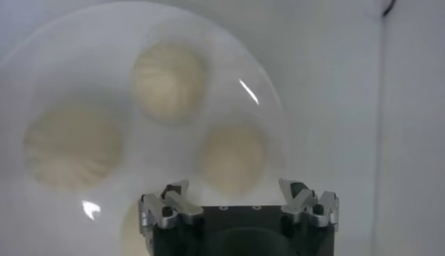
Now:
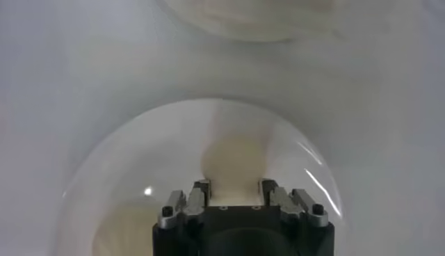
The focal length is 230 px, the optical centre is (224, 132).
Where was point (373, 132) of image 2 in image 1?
[312, 61]
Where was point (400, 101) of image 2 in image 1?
[332, 36]
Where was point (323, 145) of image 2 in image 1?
[269, 69]
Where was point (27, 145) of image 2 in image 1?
out of view
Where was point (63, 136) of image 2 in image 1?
out of view
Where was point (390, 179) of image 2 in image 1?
[328, 105]
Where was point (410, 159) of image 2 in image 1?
[343, 88]
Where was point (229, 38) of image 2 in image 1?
out of view
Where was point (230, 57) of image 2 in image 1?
out of view
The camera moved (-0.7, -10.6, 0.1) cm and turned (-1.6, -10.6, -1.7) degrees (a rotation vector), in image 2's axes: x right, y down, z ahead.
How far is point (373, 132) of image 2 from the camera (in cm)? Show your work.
Same point in image 1: (312, 61)
Lens distortion: small
With the camera's turn undone = (312, 61) rotated by (1.6, 10.6, 1.7) degrees = (369, 50)
Disparity in y = 50 - 132 = -82 px
Pixels from centre = 50 - 132 = -82 px
Depth = (focal length × move down - pixels from centre × move ahead) / disparity = (230 × (-10.6) - (-82) × 0.1) / (-82) = (-2438 - (-8.2)) / (-82) = -2429.8 / (-82) = 29.6 cm
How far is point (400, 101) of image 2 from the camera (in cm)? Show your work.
Same point in image 1: (332, 36)
Lens distortion: small
With the camera's turn undone = (332, 36) rotated by (1.6, 10.6, 1.7) degrees = (395, 21)
Disparity in y = 21 - 101 = -80 px
Pixels from centre = 21 - 132 = -111 px
Depth = (focal length × move down - pixels from centre × move ahead) / disparity = (230 × (-10.6) - (-111) × 0.1) / (-80) = (-2438 - (-11.1)) / (-80) = -2426.9 / (-80) = 30.3 cm
